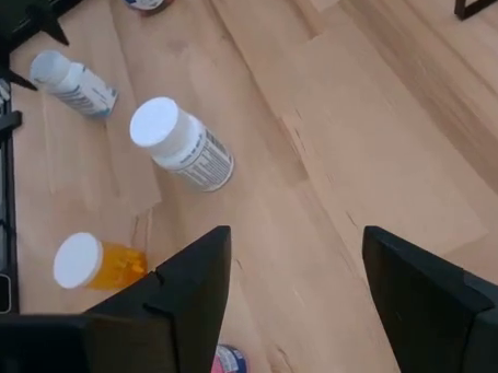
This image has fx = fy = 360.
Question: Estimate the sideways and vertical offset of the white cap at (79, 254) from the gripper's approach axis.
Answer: left: 16.1 centimeters and down: 10.2 centimeters

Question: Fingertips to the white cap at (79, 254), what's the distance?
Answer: about 24.2 centimeters

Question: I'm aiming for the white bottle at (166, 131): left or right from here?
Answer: left

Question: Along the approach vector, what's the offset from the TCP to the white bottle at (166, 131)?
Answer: about 16.1 centimeters

